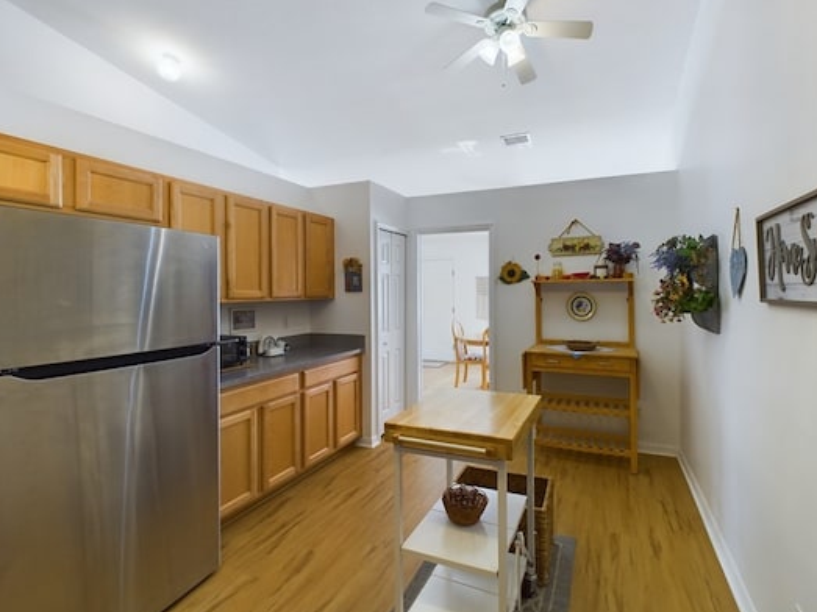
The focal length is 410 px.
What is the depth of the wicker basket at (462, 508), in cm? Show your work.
Edges: (441, 500), (488, 500)
Physical size ≈ 18.9 cm
Size in the image = 488 - 441 = 47 px
Distance from the camera = focal length · physical size / size in the image = 410 · 18.9 / 47 = 164.9 cm
